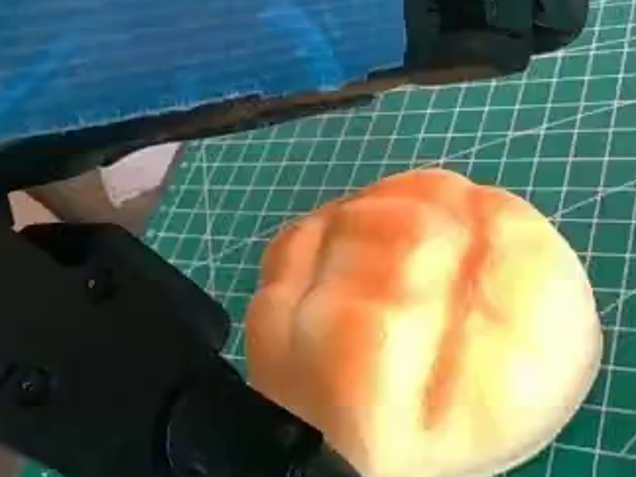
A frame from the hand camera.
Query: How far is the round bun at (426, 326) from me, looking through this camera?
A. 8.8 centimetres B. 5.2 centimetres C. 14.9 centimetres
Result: C
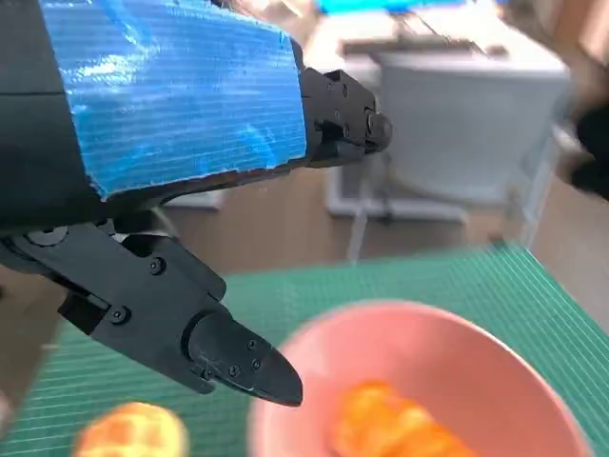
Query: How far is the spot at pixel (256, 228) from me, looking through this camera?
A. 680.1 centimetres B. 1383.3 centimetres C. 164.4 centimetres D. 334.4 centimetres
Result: C
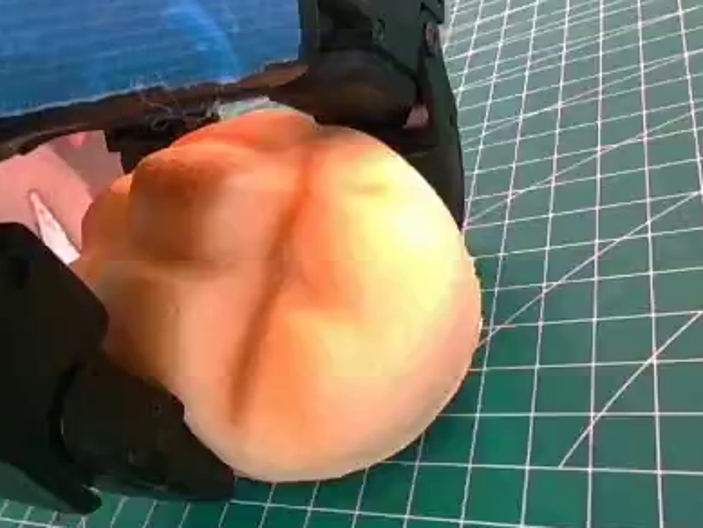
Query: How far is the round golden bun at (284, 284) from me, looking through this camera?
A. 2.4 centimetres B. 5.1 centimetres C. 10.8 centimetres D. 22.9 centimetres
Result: C
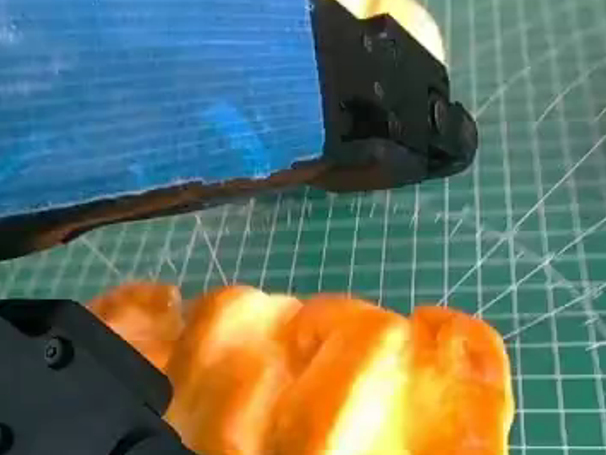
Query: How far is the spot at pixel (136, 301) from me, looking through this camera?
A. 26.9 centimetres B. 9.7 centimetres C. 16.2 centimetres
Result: C
